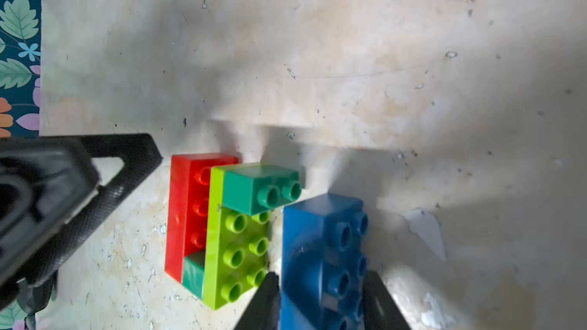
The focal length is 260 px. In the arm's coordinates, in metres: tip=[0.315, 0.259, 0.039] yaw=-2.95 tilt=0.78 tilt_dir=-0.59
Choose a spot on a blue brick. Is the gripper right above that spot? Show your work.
Blue brick: at (319, 241)
Going straight down, the gripper lands at: (314, 285)
Offset right in the image ≈ 0.008 m
Offset up in the image ≈ 0.019 m
Image right, in the arm's axes = (cos(yaw), sin(yaw)) = (cos(-2.95), sin(-2.95)) = (-0.982, -0.190)
Image up, in the arm's axes = (-sin(yaw), cos(yaw)) = (0.190, -0.982)
Move = offset right × image right + offset up × image up = 0.008 × (-0.982, -0.190) + 0.019 × (0.190, -0.982) = (-0.004, -0.020) m
Goal = tip + move = (0.315, 0.259) + (-0.004, -0.020) = (0.311, 0.239) m
Distance to move = √((-0.004)² + (-0.020)²) = 0.02040 m
Lined up (within 0.02 m)? 0.02040 ≥ 0.02, so no
